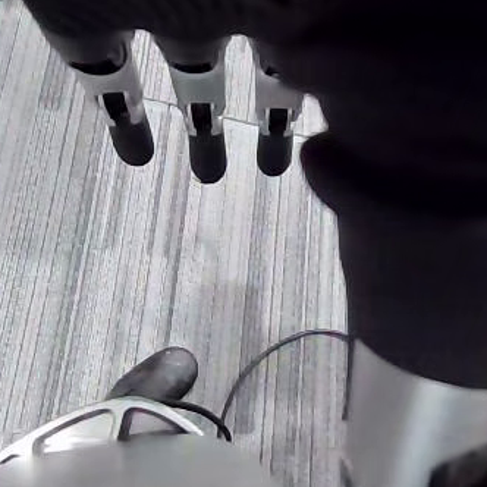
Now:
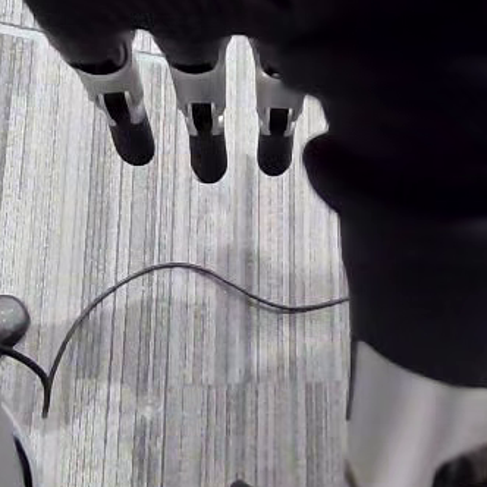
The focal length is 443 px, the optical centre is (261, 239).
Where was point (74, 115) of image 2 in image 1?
[239, 188]
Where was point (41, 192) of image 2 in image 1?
[211, 256]
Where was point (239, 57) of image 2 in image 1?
hidden
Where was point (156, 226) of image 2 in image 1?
[303, 291]
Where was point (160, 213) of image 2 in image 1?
[308, 279]
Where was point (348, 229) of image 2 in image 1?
on the gripper
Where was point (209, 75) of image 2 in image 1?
on the gripper
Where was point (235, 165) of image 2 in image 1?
hidden
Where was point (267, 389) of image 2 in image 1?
hidden
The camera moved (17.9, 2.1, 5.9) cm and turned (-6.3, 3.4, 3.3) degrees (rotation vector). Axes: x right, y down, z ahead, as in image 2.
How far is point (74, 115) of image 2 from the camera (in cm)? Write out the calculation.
Match in image 1: (239, 188)
Lens distortion: small
Without the rotation = (239, 188) rotated by (6.3, -3.4, -3.3) degrees = (207, 140)
Shift in x = 207 - 74 = 133 px
Pixels from centre = 207 - 261 = -54 px
Depth = (focal length * move right - pixels from centre * move ahead) / shift = (443 * 17.9 - (-54) * 5.9) / 133 = (7929.7 - (-318.6)) / 133 = 8248.3 / 133 = 62.0 cm
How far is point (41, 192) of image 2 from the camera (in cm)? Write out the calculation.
Match in image 1: (211, 256)
Lens distortion: small
Without the rotation = (211, 256) rotated by (6.3, -3.4, -3.3) degrees = (184, 211)
Shift in x = 184 - 41 = 143 px
Pixels from centre = 184 - 261 = -77 px
Depth = (focal length * move right - pixels from centre * move ahead) / shift = (443 * 17.9 - (-77) * 5.9) / 143 = (7929.7 - (-454.3)) / 143 = 8384 / 143 = 58.6 cm
